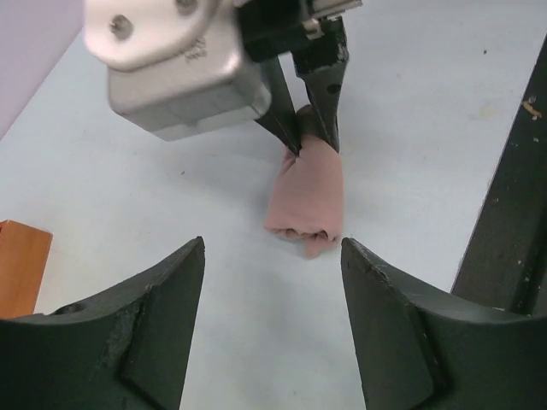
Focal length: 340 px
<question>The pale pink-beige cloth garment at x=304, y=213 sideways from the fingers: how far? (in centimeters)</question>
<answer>right 2.0</answer>
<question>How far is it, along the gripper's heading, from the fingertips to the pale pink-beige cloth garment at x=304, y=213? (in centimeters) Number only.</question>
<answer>4.9</answer>
